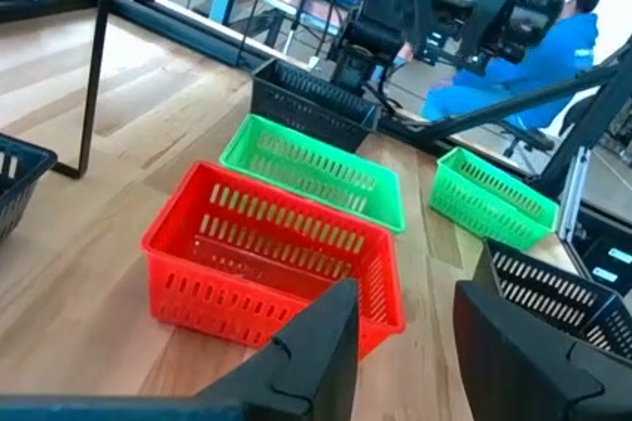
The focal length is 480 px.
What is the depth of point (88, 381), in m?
0.239
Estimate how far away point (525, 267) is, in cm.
46.5
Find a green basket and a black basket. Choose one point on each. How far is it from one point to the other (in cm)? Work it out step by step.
Green basket: at (481, 198), depth ≈ 56.1 cm
Black basket: at (296, 98), depth ≈ 56.7 cm
Gap across the image ≈ 24.6 cm
Depth gap = 56.7 - 56.1 = 0.6 cm
Distance = sqrt(gap across the image^2 + depth gap^2) = sqrt(24.6^2 + 0.6^2) = 24.6 cm
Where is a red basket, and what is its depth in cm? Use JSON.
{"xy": [250, 247], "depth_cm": 37.2}
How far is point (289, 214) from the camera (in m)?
0.361
